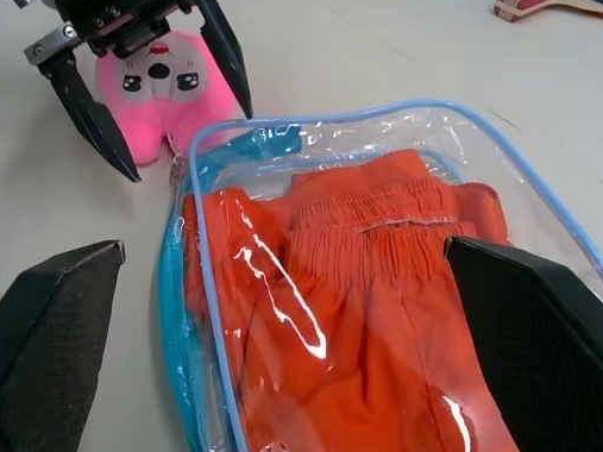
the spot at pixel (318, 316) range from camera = 8.5in.
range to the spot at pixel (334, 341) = 8.2in.
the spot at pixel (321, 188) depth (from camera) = 10.7in.
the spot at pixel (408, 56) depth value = 16.9in.
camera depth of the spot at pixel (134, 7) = 8.9in.
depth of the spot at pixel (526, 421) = 3.0in.
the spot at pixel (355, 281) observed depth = 8.9in.
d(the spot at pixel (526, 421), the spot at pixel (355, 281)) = 5.9in.
